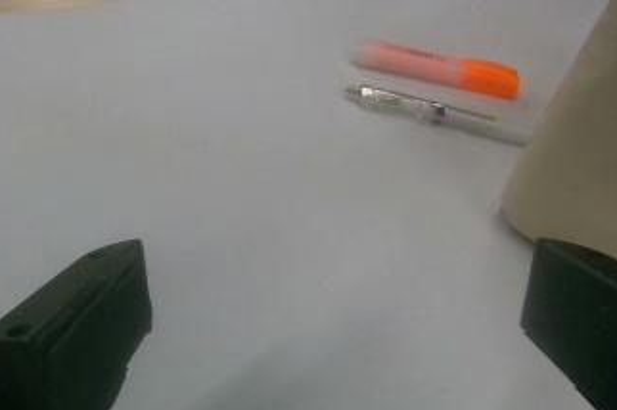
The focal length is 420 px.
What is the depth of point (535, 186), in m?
0.172
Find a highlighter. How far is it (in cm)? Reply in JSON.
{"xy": [479, 75], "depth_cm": 28.8}
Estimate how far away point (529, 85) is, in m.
0.312
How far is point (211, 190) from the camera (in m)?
0.198
